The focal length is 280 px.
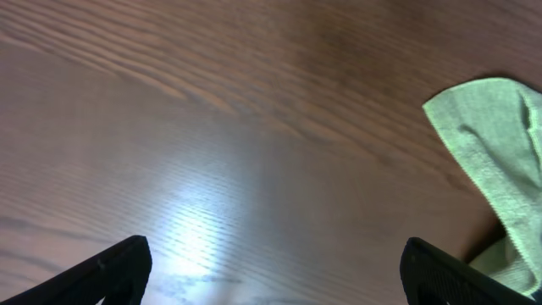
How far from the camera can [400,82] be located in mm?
295

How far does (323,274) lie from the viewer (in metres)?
0.322

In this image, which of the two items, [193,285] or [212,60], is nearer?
[212,60]

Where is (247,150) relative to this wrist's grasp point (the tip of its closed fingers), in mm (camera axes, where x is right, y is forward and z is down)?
(-26, 208, -36)

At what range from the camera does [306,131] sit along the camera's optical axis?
0.989ft

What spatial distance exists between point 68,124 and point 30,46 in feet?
0.288

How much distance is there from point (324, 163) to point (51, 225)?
0.320m

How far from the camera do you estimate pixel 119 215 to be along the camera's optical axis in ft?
1.022

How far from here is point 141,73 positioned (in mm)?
292

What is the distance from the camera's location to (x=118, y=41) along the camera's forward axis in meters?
0.288

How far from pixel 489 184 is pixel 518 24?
0.568 feet

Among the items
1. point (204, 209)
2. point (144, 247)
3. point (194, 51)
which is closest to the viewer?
point (144, 247)

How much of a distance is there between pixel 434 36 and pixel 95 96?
1.210 ft

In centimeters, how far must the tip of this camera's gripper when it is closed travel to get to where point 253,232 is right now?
22.8

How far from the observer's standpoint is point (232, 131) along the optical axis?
0.987ft

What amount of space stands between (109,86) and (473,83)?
1.290 ft

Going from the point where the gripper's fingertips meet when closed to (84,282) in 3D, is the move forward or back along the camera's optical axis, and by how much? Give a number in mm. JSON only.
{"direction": "back", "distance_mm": 31}

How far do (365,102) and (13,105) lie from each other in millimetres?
382

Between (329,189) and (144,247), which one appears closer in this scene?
(144,247)

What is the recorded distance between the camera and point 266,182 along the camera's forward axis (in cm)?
30.8

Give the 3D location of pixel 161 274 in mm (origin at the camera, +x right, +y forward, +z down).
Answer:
(-131, 321, 142)

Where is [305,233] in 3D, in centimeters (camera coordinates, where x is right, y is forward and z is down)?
(3.8, 31.6, 9.2)

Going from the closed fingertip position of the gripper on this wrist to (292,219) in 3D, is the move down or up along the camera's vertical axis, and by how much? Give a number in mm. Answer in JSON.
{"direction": "down", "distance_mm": 42}

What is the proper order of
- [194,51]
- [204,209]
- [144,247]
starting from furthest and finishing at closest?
[204,209]
[194,51]
[144,247]

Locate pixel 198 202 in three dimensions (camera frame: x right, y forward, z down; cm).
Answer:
(-8.3, 31.0, 5.5)

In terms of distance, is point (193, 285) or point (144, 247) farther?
point (193, 285)

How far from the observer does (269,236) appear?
31.6cm
